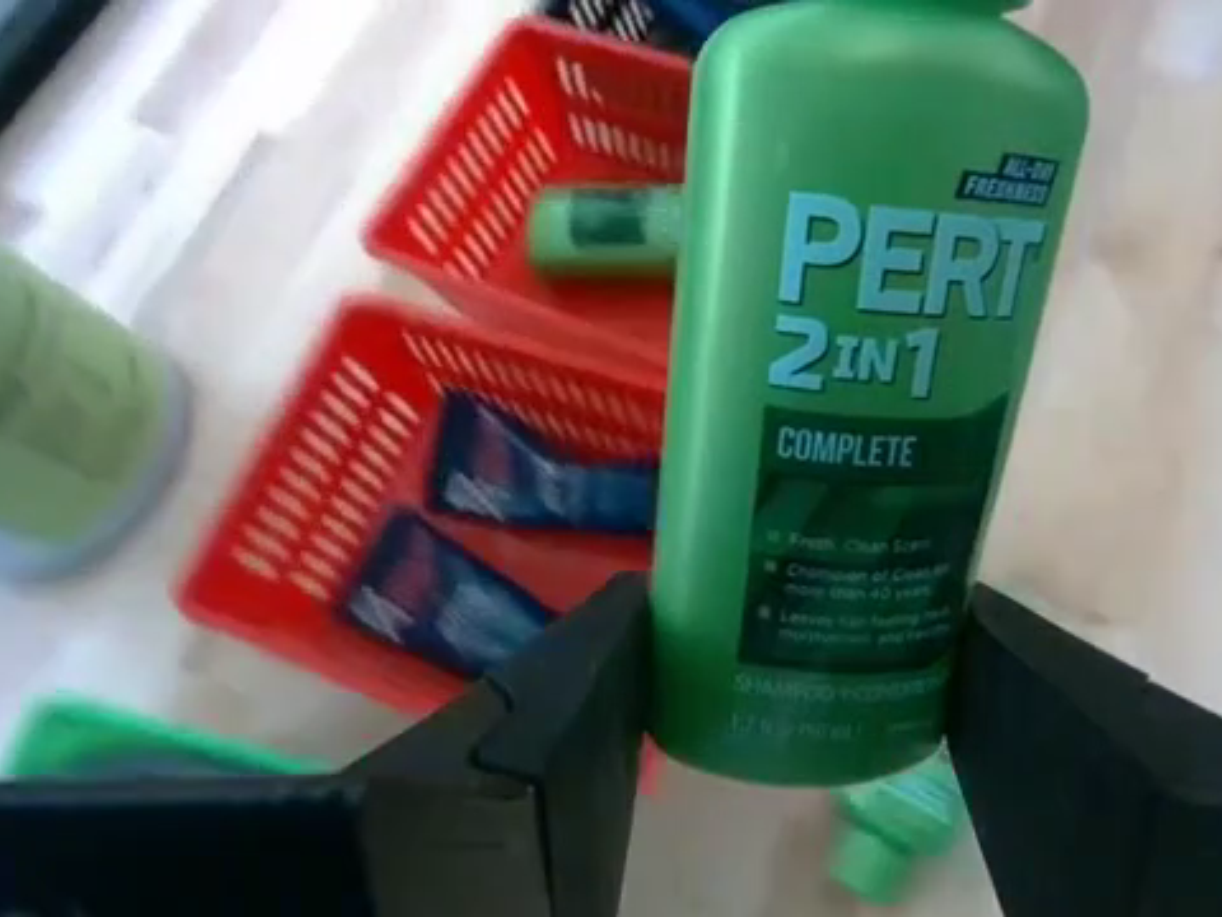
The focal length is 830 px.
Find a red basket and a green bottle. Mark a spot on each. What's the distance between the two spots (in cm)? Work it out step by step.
Red basket: pixel (568, 110), depth ≈ 33.3 cm
Green bottle: pixel (887, 110), depth ≈ 7.1 cm
Gap across the image ≈ 13.5 cm
Depth gap = 33.3 - 7.1 = 26.2 cm
Straight-line distance = √(gap across the image² + depth gap²) = √(13.5² + 26.2²) = 29.5 cm
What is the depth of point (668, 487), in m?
0.088
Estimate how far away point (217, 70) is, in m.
0.396
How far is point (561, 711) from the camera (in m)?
0.068
